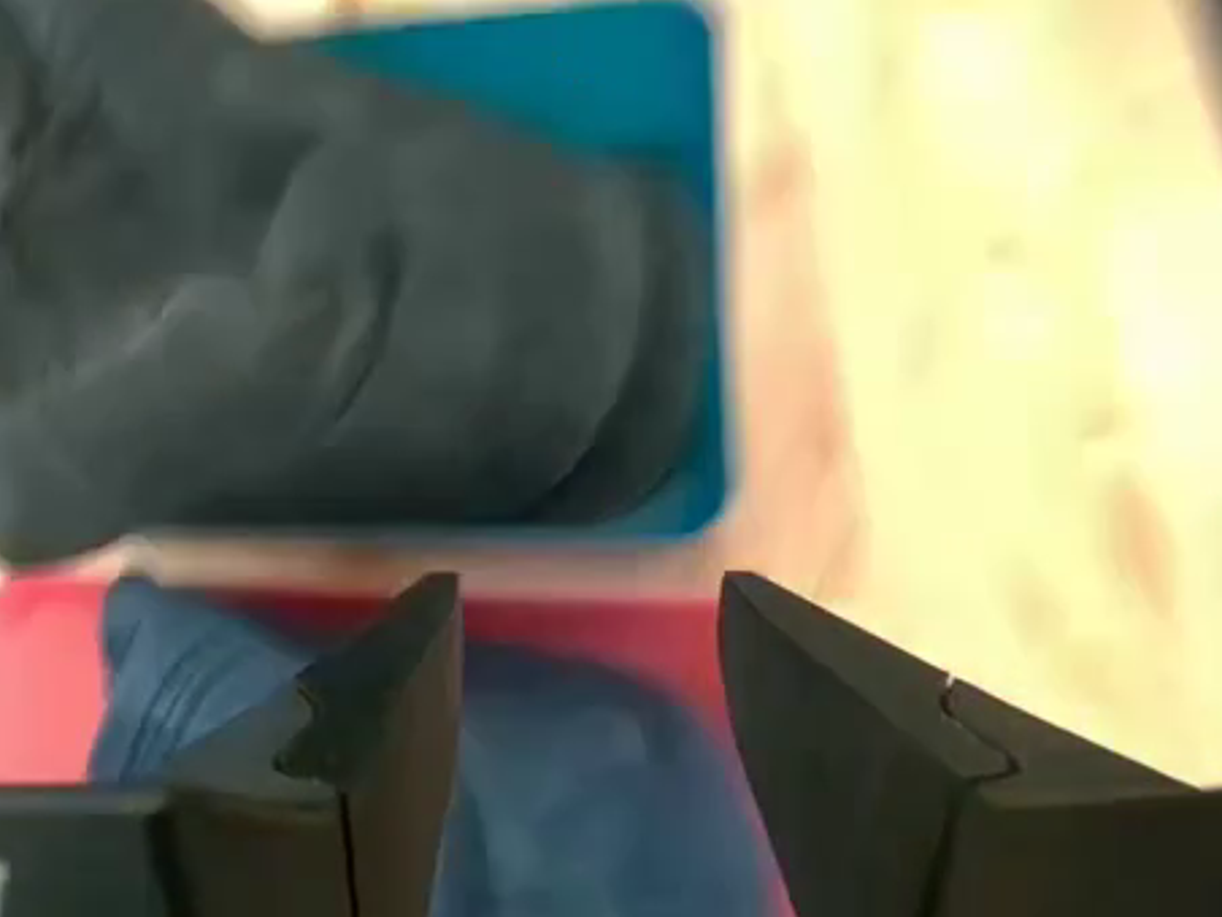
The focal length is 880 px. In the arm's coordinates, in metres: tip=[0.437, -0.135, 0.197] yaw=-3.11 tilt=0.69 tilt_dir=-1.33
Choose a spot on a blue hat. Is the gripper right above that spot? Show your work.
Blue hat: at (563, 756)
Where the gripper would land: (646, 700)
Gap right in the image: about -0.023 m
Gap up in the image: about -0.016 m
Image right, in the arm's axes = (cos(yaw), sin(yaw)) = (cos(-3.11), sin(-3.11)) = (-1.000, -0.032)
Image up, in the arm's axes = (-sin(yaw), cos(yaw)) = (0.032, -1.000)
Move = gap right * image right + gap up * image up = -0.023 * (-1.000, -0.032) + (-0.016) * (0.032, -1.000) = (0.022, 0.017) m
Goal = tip + move = (0.437, -0.135) + (0.022, 0.017) = (0.459, -0.118) m
Distance to move = sqrt(0.022^2 + 0.017^2) = 0.028 m
Lined up (within 0.02 m)? 0.028 >= 0.02, so no
